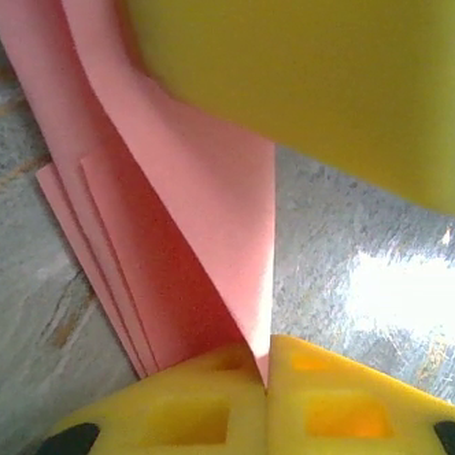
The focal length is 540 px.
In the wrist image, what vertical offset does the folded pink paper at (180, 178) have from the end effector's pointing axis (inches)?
1.4 inches up
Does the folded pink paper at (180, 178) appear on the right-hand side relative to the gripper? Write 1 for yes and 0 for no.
0
